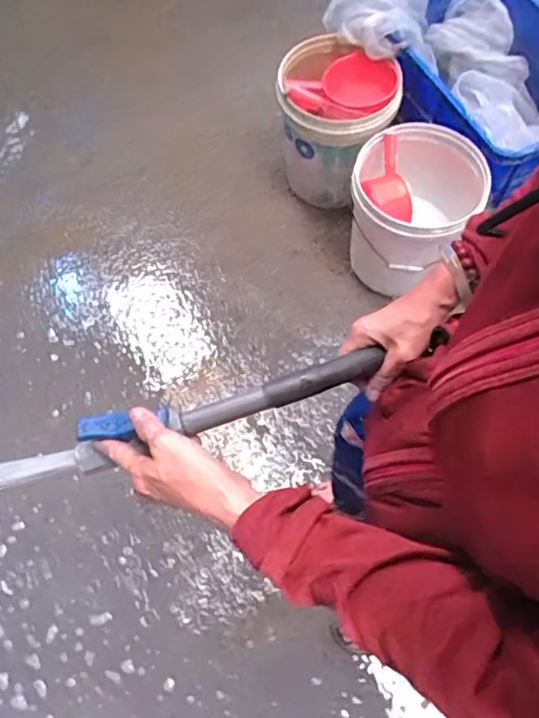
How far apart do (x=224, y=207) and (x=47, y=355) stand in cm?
70.7

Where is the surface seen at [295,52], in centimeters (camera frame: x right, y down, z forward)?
(7.3, -86.2, 164.5)

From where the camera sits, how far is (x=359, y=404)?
667 mm

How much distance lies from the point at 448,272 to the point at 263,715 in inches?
43.55

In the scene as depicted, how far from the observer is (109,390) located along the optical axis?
1.532m

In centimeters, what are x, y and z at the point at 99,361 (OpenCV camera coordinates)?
(-45.5, 0.7, 158.5)

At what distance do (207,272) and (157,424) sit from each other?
1302 mm

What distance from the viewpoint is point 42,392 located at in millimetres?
1534

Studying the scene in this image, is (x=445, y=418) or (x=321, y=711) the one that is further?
(x=321, y=711)

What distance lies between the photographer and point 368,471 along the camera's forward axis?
1.641ft

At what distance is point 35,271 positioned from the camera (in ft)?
5.705

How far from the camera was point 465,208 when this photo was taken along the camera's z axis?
4.526 feet

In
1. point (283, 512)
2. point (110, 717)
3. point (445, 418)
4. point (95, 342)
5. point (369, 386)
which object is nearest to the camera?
point (445, 418)

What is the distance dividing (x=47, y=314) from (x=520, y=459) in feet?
5.198

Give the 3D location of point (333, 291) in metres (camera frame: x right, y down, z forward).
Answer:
(0.184, -0.194, 1.690)

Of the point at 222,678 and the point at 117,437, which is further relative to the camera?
the point at 222,678

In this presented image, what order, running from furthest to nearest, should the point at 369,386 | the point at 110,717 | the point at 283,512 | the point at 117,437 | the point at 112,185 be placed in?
the point at 112,185 → the point at 110,717 → the point at 369,386 → the point at 117,437 → the point at 283,512

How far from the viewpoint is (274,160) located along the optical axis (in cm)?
195.2

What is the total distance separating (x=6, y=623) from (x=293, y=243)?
123.2cm

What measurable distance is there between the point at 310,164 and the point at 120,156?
68.2 cm

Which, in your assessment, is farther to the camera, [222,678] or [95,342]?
[95,342]

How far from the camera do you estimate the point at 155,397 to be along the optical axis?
1505 millimetres

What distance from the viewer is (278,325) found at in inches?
64.39
